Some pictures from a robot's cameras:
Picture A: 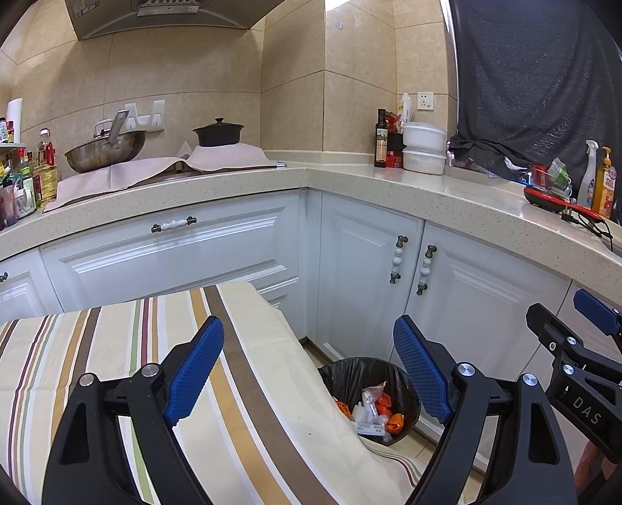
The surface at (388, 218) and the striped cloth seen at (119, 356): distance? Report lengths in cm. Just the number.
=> 61.4
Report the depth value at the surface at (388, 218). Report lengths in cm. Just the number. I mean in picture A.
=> 55.6
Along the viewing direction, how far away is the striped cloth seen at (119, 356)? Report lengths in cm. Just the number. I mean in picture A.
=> 29.0
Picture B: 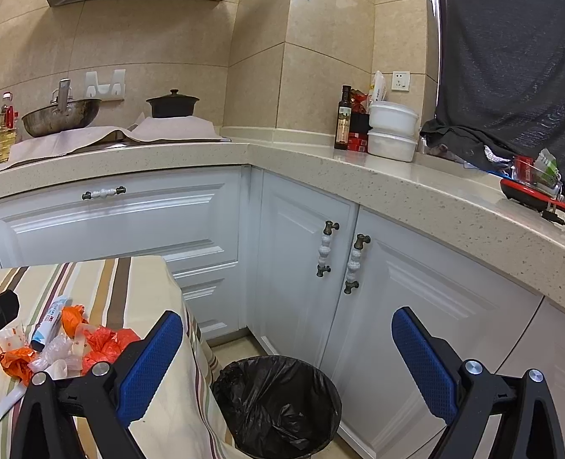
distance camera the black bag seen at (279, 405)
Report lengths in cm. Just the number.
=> 51.1
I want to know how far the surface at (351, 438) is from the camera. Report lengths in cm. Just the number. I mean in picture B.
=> 50.0
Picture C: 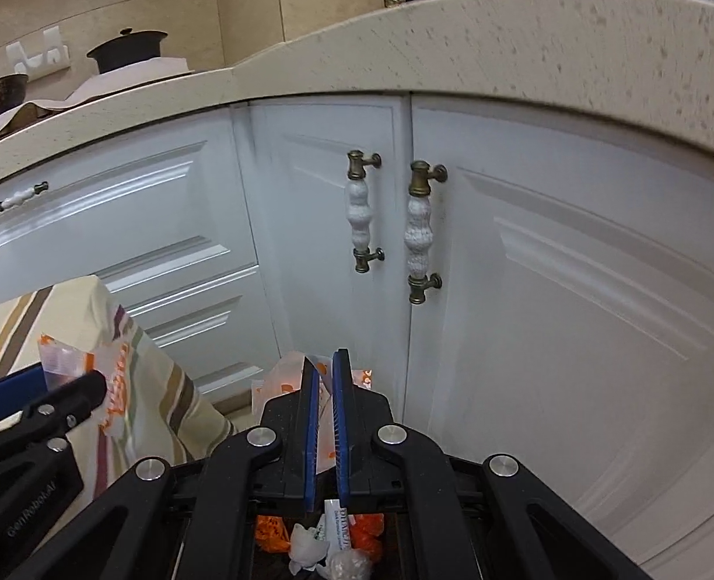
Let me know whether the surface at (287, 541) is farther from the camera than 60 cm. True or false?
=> false
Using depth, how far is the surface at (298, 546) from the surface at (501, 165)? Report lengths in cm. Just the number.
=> 44.9
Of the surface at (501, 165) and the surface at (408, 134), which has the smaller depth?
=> surface at (501, 165)
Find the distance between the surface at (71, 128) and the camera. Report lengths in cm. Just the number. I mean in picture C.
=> 36.7
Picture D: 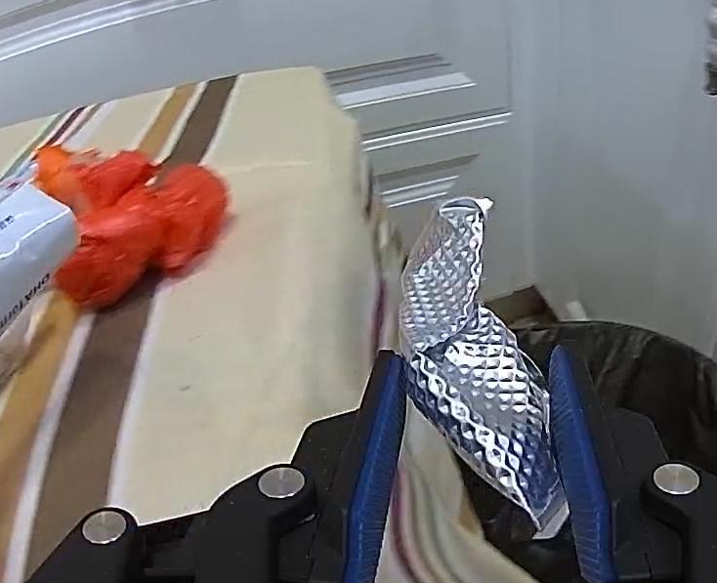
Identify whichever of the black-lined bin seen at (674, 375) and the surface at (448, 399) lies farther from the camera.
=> black-lined bin seen at (674, 375)
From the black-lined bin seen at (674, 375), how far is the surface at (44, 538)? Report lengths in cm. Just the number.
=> 48.5
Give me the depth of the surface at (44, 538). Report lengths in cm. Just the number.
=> 16.0
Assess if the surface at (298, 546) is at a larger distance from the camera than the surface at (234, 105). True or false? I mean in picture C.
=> false
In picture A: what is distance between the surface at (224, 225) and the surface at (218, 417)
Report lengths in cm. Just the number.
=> 50.4
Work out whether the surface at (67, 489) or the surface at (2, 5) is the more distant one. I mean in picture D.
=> surface at (2, 5)
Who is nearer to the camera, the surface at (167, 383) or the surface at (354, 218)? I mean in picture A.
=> surface at (167, 383)
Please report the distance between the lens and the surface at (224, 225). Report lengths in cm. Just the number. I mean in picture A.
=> 64.3
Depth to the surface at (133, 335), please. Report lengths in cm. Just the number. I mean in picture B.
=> 25.9
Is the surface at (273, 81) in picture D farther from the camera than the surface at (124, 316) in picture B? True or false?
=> true
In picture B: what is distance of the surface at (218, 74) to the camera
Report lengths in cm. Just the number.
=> 107.5
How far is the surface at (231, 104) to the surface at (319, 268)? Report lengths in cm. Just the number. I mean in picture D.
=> 24.2
